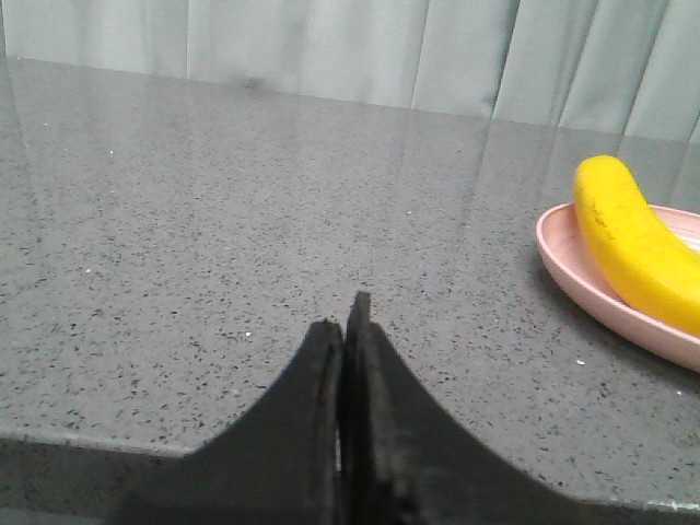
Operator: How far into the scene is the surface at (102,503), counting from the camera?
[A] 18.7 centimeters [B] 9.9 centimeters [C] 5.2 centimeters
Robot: A
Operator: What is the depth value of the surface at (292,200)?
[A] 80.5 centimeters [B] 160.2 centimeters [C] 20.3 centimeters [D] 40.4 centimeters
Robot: D
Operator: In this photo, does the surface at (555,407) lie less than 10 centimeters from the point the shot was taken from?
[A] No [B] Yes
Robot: A
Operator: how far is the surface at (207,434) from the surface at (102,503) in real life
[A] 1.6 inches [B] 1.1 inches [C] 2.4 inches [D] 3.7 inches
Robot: A
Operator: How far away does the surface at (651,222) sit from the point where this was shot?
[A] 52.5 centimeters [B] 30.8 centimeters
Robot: B
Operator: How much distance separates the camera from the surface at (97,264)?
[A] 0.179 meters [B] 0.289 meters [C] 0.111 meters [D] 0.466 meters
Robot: B
